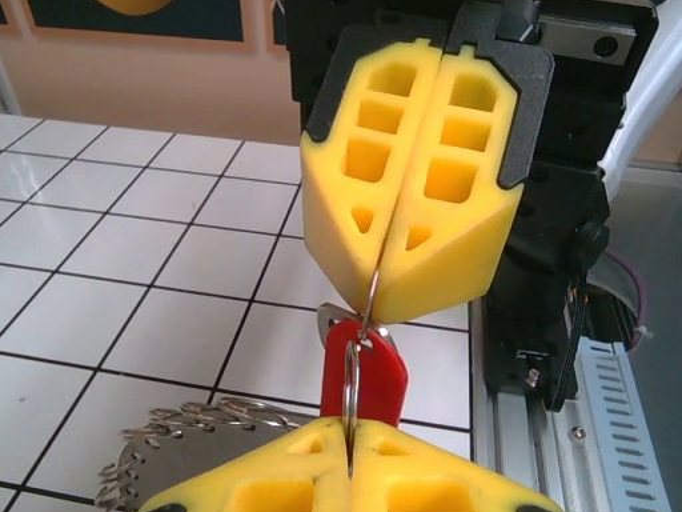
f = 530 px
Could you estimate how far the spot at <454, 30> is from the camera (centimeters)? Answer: ~13 centimetres
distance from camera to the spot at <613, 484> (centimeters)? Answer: ~36 centimetres
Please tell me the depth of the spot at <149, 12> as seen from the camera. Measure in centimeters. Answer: ~70 centimetres
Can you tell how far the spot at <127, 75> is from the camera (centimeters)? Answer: ~76 centimetres
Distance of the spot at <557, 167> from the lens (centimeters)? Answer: ~16 centimetres
